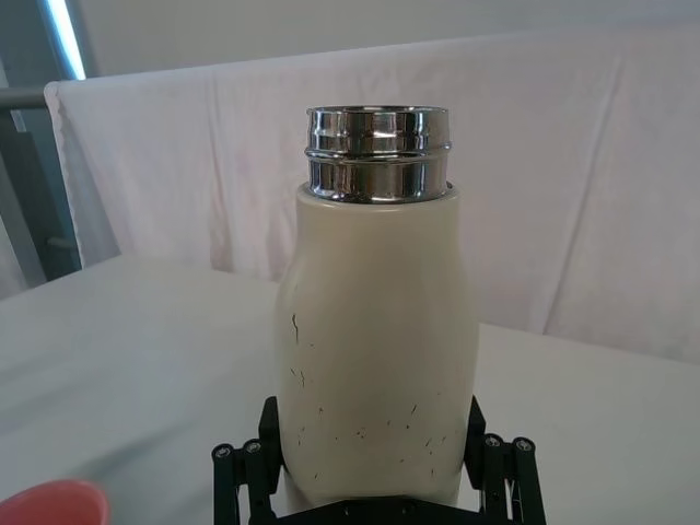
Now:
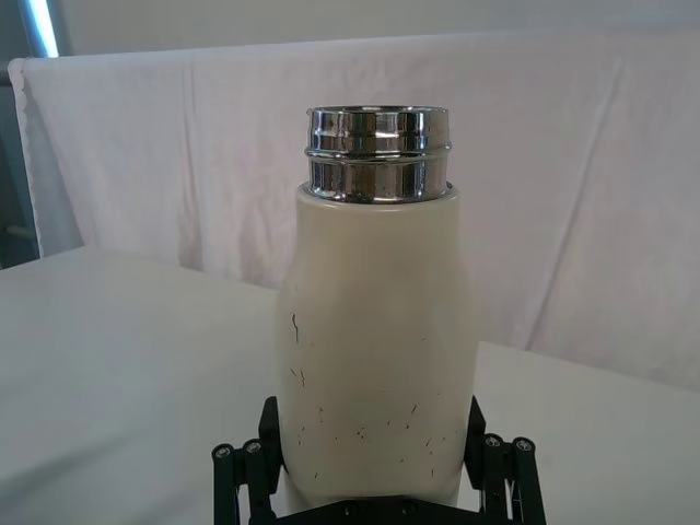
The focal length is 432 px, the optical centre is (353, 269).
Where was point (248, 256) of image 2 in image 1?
[276, 256]
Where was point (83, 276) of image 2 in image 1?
[126, 282]
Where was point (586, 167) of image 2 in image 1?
[593, 158]
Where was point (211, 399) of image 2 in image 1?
[255, 389]
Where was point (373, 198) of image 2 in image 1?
moved
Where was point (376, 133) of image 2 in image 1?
moved
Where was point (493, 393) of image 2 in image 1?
[512, 373]
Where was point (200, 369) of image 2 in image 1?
[243, 362]
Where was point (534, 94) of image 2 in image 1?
[539, 92]
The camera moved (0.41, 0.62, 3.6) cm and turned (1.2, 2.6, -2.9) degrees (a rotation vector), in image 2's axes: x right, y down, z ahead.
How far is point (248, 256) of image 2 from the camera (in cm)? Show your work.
Same point in image 1: (276, 256)
Lens distortion: small
Without the rotation = (276, 256) rotated by (-1.2, -2.6, 2.9) degrees = (256, 261)
Parallax in x = 256 − 248 = 8 px, too small to triangulate
Depth ≈ 67.0 cm
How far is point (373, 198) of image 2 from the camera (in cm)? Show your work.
Same point in image 1: it moved, so can't triangulate
Depth ≈ 11.0 cm
